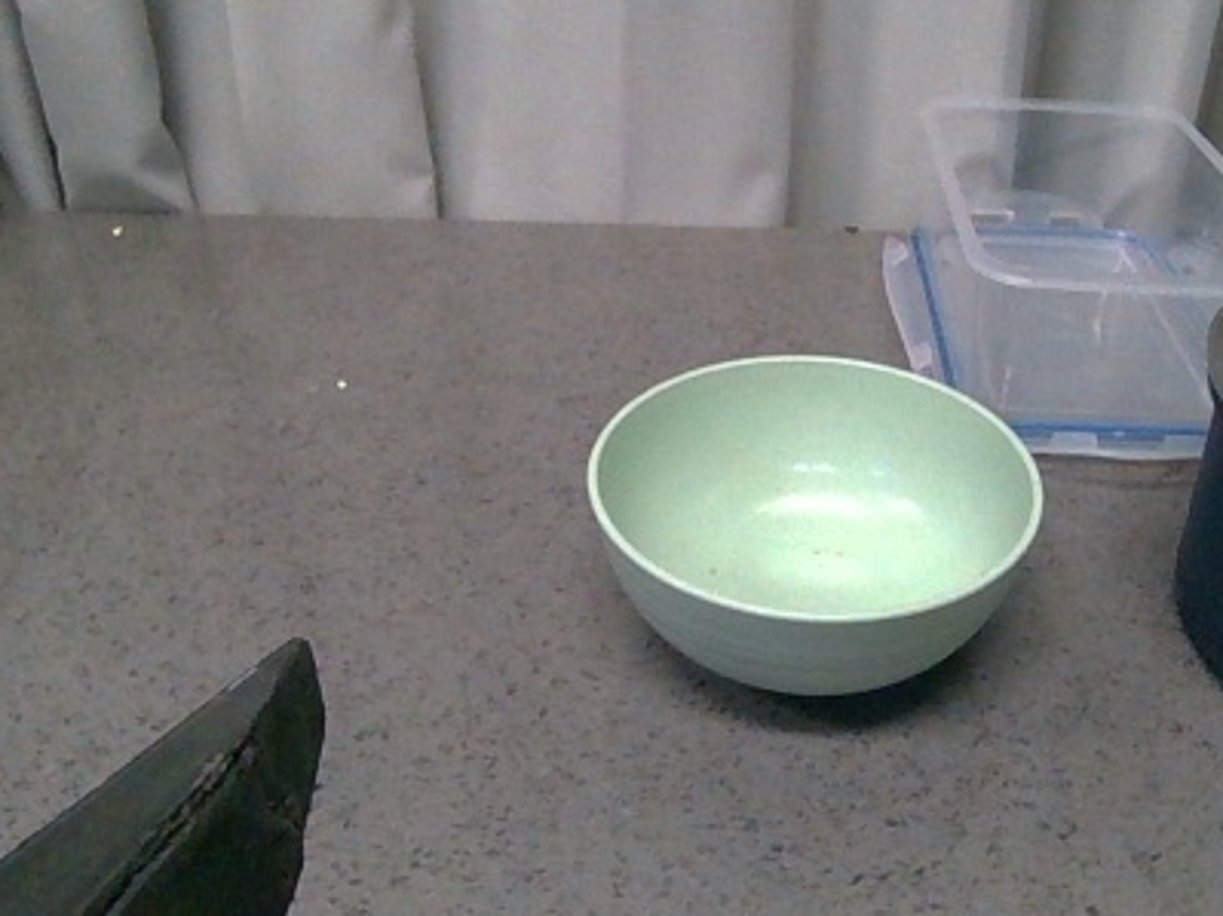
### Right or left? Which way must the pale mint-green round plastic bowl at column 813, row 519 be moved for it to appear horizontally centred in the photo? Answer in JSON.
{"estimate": "left"}

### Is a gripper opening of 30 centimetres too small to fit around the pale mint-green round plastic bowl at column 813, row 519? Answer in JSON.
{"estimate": false}

